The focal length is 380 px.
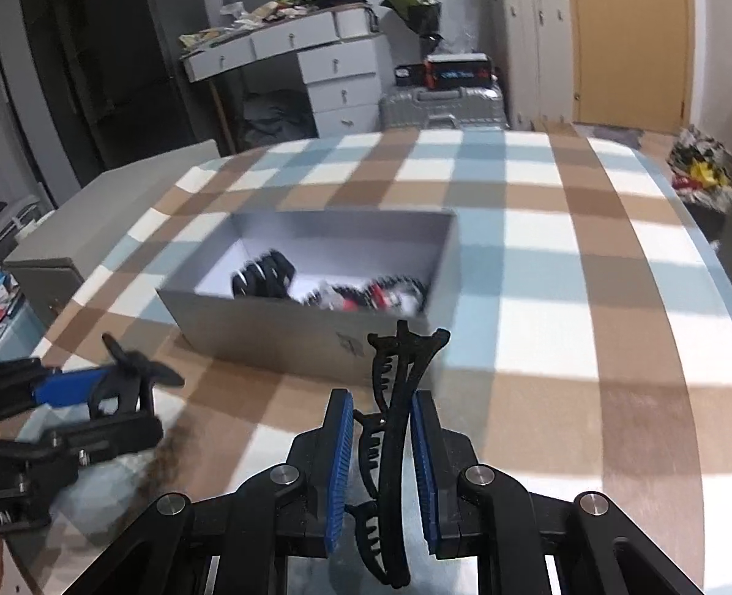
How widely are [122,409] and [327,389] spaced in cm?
12.2

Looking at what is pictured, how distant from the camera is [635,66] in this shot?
1379 mm

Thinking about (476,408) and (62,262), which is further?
(62,262)

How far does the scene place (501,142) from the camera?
472mm

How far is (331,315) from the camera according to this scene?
7.16 inches

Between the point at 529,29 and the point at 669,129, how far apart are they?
1.240 m

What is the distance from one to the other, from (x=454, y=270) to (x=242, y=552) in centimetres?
20.2

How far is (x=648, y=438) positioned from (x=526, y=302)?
0.414 ft

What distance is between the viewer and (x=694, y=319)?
0.641 ft

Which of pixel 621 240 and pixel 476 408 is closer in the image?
pixel 476 408

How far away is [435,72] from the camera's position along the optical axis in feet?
3.849

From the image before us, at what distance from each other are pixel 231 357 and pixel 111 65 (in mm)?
2278

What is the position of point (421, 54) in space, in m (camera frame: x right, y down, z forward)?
(0.266, -1.230, 1.610)

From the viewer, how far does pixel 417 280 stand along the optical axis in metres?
0.268

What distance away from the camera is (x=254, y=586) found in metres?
0.047

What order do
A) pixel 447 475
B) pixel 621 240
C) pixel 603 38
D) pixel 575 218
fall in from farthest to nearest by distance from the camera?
pixel 603 38 → pixel 575 218 → pixel 621 240 → pixel 447 475

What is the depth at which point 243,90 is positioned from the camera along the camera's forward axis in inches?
75.38

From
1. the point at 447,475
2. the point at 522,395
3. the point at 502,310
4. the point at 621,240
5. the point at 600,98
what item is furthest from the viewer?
the point at 600,98

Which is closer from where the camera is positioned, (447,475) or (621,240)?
(447,475)

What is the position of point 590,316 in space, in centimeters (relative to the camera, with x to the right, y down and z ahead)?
(15.2, 1.3, 22.3)

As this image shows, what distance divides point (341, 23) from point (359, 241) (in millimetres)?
1526

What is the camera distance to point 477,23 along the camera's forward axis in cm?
150.7

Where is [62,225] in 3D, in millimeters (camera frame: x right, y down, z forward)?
(-548, -132, 508)
